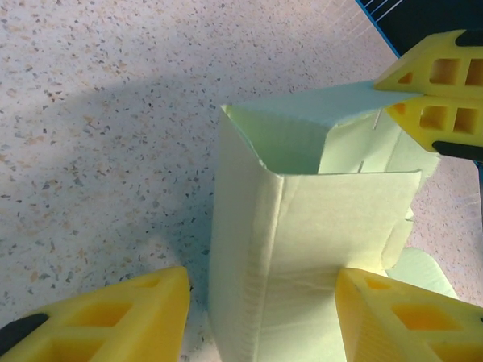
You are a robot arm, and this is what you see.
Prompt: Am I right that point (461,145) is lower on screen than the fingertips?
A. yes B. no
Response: B

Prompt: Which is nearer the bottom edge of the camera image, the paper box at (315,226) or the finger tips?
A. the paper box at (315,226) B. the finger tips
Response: B

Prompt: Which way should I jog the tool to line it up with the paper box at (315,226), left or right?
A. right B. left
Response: A

